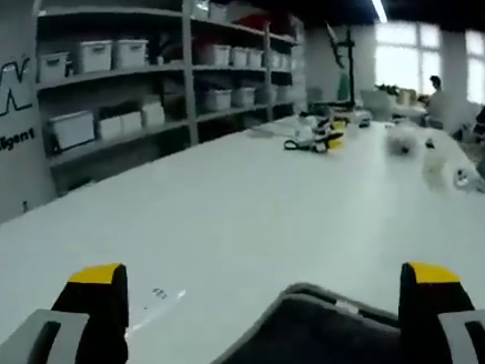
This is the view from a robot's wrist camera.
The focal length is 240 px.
**Question:** The white table seen at [234, 220] and the spot at pixel [245, 103]: which one is nearer to the camera? Tell me briefly.
**Answer:** The white table seen at [234, 220] sits closer.

**Question:** The spot at pixel [312, 356] and the spot at pixel [183, 137]: which one is nearer to the camera? Tell me briefly.
**Answer:** The spot at pixel [312, 356] sits closer.

**Question:** The spot at pixel [176, 78] and the spot at pixel [324, 88]: which one is nearer to the camera? Tell me briefly.
**Answer:** The spot at pixel [176, 78] sits closer.

**Question:** distance the white table seen at [234, 220] and the spot at pixel [137, 80]
Report lengths in m. Tell me briefly.
**Answer:** Around 2.49 meters, point to point.

**Question:** How far is the spot at pixel [137, 80] from where the picture was taken in m? Tell me briefly.
**Answer:** Around 2.32 meters.

